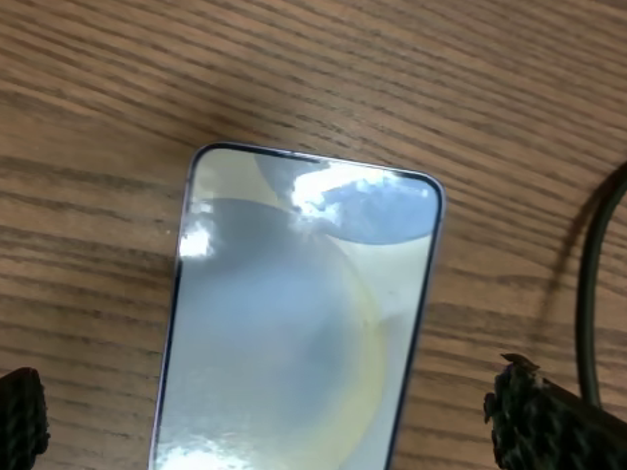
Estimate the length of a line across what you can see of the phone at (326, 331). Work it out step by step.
Physical size: about 7.7 cm
Opposite edges: (172, 308), (413, 344)
Size in pixels = sqrt((413 - 172)^2 + (344 - 308)^2) = 244 px
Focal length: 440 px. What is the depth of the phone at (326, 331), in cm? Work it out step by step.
Depth = focal length * physical size / size in pixels = 440 * 7.7 / 244 = 13.9 cm
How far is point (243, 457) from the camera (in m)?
0.14
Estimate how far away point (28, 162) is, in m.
0.13
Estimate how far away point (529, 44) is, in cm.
13.0
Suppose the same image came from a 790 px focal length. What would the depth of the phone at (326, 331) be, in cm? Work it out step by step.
Depth = focal length * physical size / size in pixels = 790 * 7.7 / 244 = 24.9 cm
